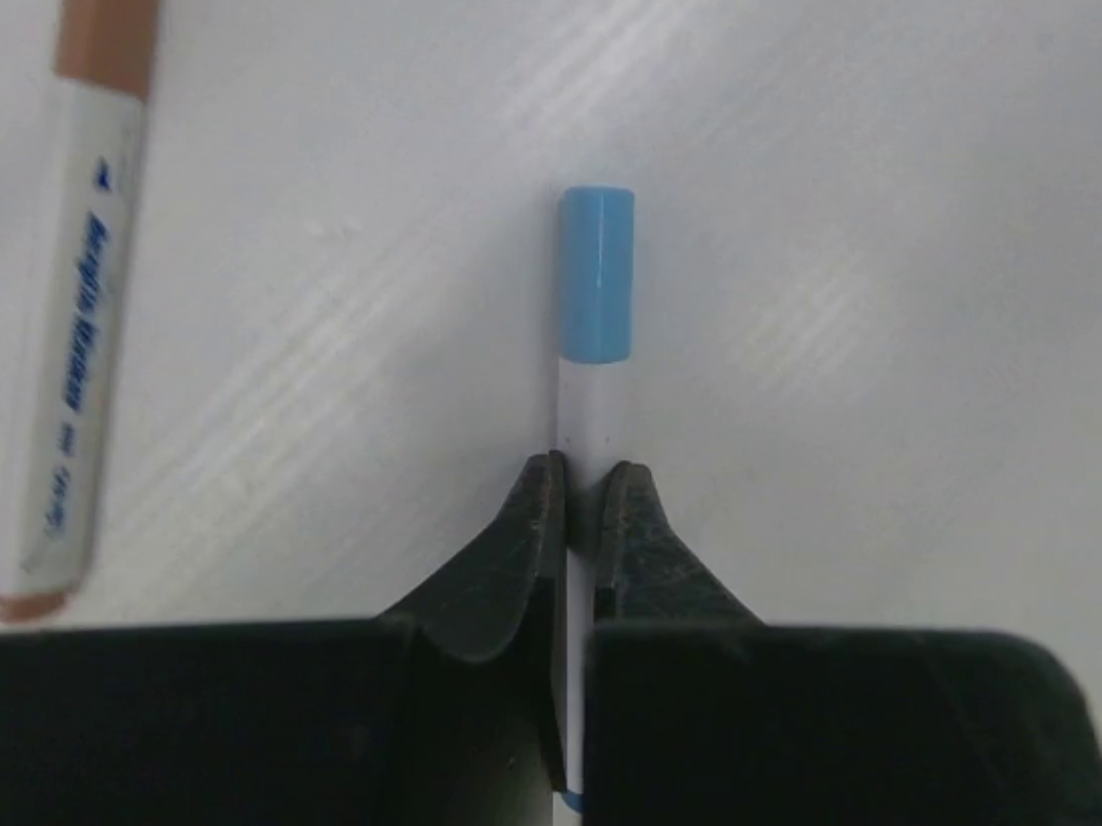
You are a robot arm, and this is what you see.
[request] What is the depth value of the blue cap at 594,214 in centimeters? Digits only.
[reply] 13.4
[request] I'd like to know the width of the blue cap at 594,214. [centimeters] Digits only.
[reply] 1.2
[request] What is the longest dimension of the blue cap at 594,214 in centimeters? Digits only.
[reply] 3.0
